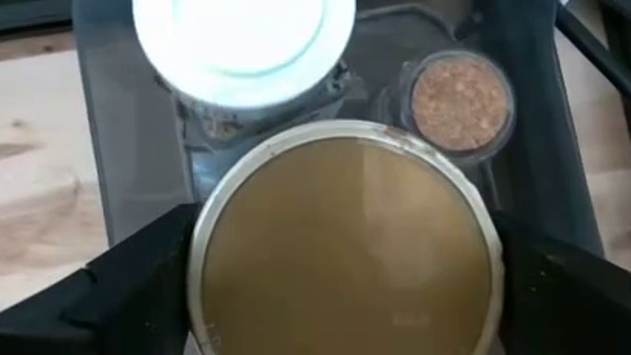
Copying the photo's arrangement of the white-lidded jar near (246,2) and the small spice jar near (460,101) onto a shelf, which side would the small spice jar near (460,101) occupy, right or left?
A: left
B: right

B

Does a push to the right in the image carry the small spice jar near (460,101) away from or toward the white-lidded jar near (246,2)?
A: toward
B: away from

B

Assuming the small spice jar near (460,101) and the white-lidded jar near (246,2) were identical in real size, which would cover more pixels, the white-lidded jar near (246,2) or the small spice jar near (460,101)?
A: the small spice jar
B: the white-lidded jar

B

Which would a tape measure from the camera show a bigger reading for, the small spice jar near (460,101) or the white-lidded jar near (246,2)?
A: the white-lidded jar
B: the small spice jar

B

